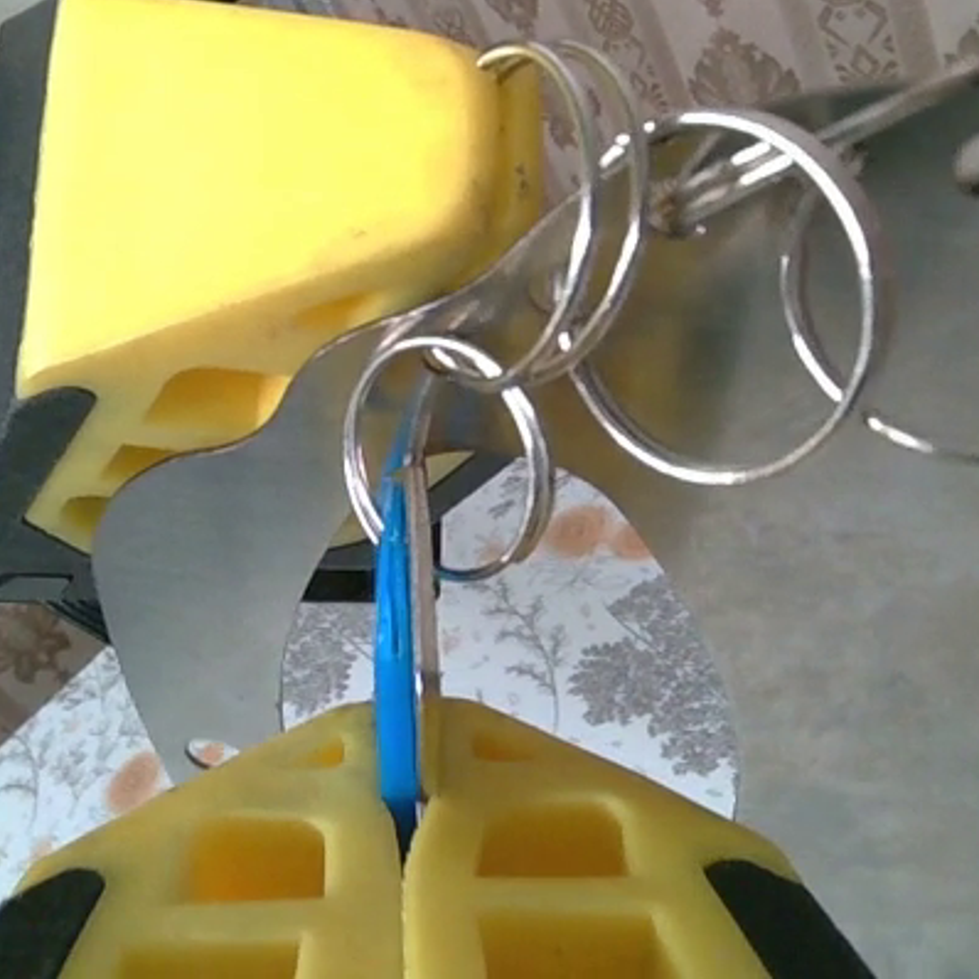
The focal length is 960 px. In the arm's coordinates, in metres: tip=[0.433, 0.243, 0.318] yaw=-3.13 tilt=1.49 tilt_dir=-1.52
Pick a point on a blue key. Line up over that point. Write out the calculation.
Blue key: at (397, 584)
Spot straight below the gripper: (400, 753)
Gap right in the picture ≈ 0.013 m
Gap up in the picture ≈ -0.005 m (measured parallel to the ground, though from here the point appears above the landing spot)
Picture right, in the arm's axes = (cos(yaw), sin(yaw)) = (cos(-3.13), sin(-3.13)) = (-1.000, -0.012)
Picture up, in the arm's axes = (-sin(yaw), cos(yaw)) = (0.012, -1.000)
Move = gap right × picture right + gap up × picture up = 0.013 × (-1.000, -0.012) + (-0.005) × (0.012, -1.000) = (-0.013, 0.005) m
Target = tip + move = (0.433, 0.243) + (-0.013, 0.005) = (0.420, 0.248) m
Length of the move = √((-0.013)² + 0.005²) = 0.014 m
Already lined up (within 0.02 m)? 0.014 < 0.02, so yes
